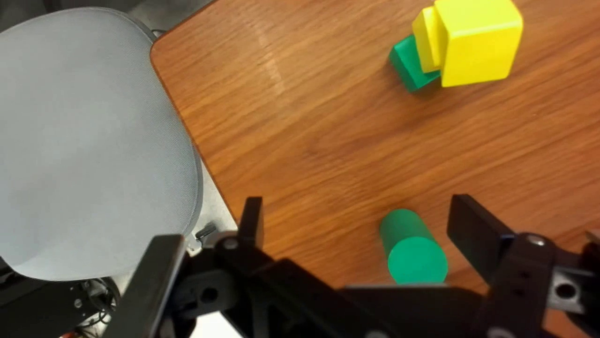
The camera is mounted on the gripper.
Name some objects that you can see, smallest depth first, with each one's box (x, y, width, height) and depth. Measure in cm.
1. small yellow block: [434, 0, 89, 87]; 14.2 cm
2. small yellow block: [412, 6, 32, 67]; 15.7 cm
3. green cylinder: [380, 209, 68, 75]; 17.0 cm
4. green block: [389, 34, 51, 58]; 19.0 cm
5. gray chair: [0, 8, 202, 273]; 57.8 cm

